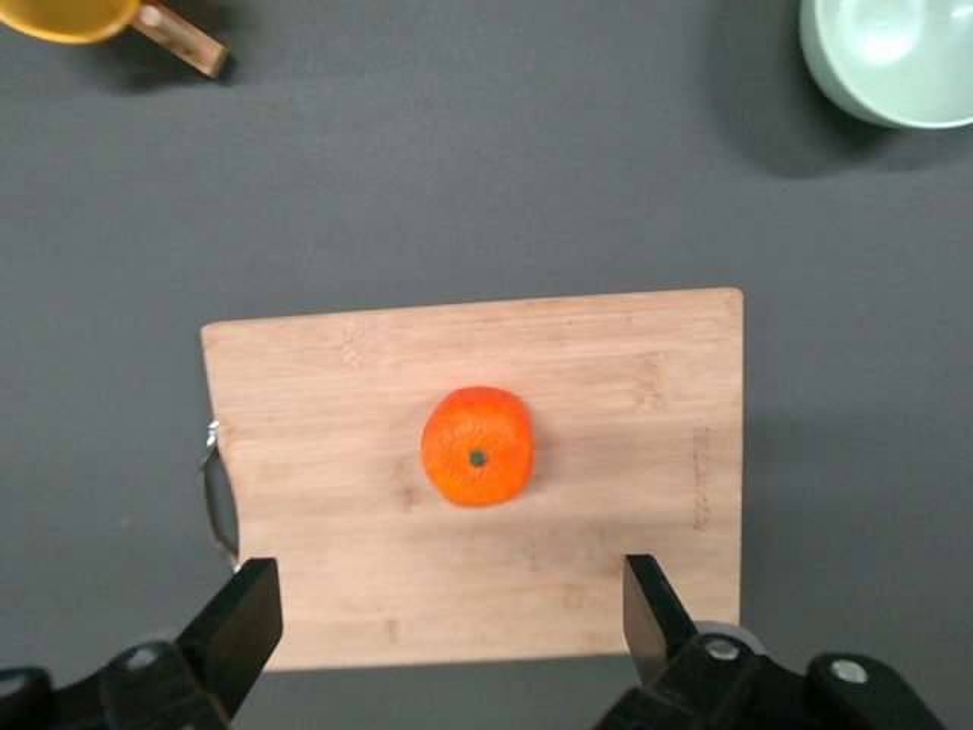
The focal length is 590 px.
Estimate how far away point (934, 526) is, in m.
0.393
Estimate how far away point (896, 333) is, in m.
0.370
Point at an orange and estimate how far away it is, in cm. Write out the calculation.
Position in the image: (478, 434)
Opposite edges: (477, 387), (477, 505)
Span in the image = 505 - 387 = 118 px
Actual span ~ 6.8 cm
Depth = focal length * actual span / span in the image = 590 * 6.8 / 118 = 34.0 cm
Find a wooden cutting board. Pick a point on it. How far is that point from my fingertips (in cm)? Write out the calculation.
Where the fingertips would meet: pixel (454, 594), depth ~ 16.4 cm
Wooden cutting board: pixel (397, 577), depth ~ 38.9 cm
Ahead = object depth - fingertip depth = 38.9 - 16.4 = 22.5 cm
Right of the fingertips ~ -5.2 cm
Down from the fingertips ~ 7.4 cm
Total distance = sqrt(ahead**2 + right**2 + down**2) = sqrt(22.5**2 + (-5.2)**2 + 7.4**2) = 24.2 cm
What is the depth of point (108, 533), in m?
0.398
